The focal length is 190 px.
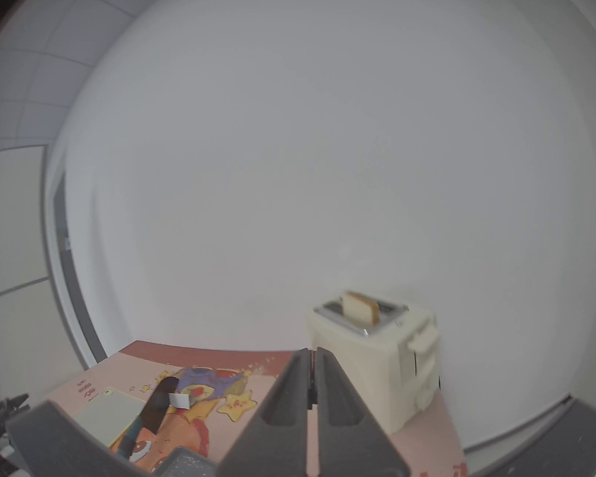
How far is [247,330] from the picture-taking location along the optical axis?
0.503 m

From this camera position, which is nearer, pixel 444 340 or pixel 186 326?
pixel 444 340

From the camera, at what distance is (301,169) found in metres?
0.419

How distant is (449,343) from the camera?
1.130ft

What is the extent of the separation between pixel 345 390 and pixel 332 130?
1.481 feet

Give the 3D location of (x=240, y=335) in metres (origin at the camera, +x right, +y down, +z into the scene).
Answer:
(-0.174, 0.282, 0.513)

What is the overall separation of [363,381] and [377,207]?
32.2cm

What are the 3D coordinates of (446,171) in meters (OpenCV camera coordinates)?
(0.313, -0.151, 0.329)

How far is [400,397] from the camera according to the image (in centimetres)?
17.6

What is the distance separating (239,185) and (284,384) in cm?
46.7

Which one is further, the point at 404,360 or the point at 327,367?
the point at 404,360

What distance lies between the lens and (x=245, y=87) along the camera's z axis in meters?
0.434

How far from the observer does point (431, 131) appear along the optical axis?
32.9 centimetres

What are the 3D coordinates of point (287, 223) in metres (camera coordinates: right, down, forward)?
(-0.024, -0.035, 0.439)

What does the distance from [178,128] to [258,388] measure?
752 mm

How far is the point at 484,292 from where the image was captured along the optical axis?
0.315 m

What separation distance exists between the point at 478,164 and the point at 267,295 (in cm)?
59.4

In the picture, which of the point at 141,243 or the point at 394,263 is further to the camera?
the point at 141,243

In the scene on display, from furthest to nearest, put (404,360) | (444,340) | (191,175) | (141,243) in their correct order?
(141,243), (191,175), (444,340), (404,360)

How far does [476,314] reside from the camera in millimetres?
321

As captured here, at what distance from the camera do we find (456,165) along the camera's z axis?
32.1 centimetres

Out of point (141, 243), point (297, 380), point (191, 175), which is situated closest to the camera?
point (297, 380)

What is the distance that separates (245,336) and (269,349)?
78 mm
